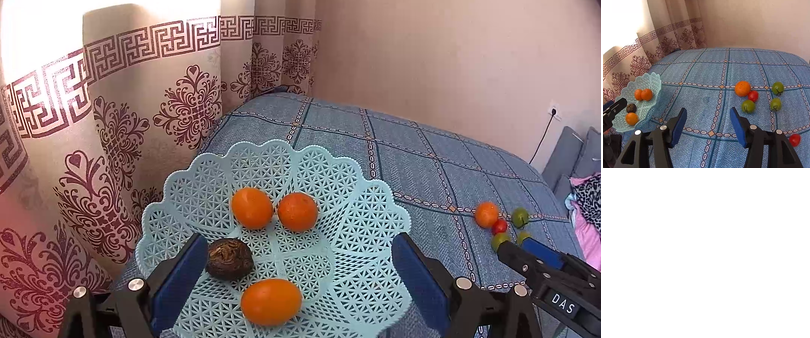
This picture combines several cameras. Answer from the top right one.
Checking: how far is the point at (724, 78) from my camera right now, in cm? Round it.
Answer: 27
Checking: how far is the pale-blue lattice basket at (649, 82) from my camera right now, in cm? Round it.
Answer: 28
Checking: how far is the wall at (754, 23) from my camera right now, in cm? Round it.
Answer: 73
Checking: how far is the point at (702, 22) from my camera right now, in cm? Round it.
Answer: 90
Checking: how far is the point at (669, 35) from my camera right now, in cm? Round it.
Answer: 51
Checking: how far is the point at (682, 21) from my camera right now, in cm? Round it.
Answer: 59
camera distance: the point at (688, 69) less than the point at (733, 21)?
Answer: yes
